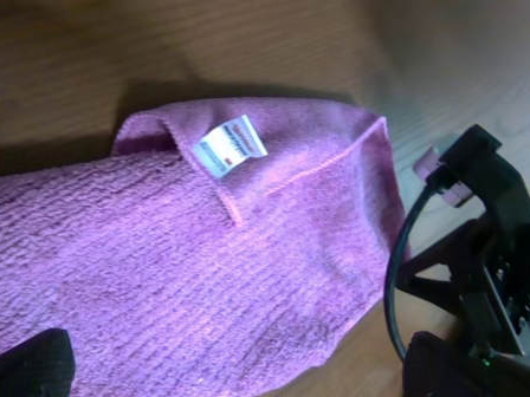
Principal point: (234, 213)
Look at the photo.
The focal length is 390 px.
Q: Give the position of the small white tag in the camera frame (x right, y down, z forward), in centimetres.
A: (0.0, -3.2, 17.9)
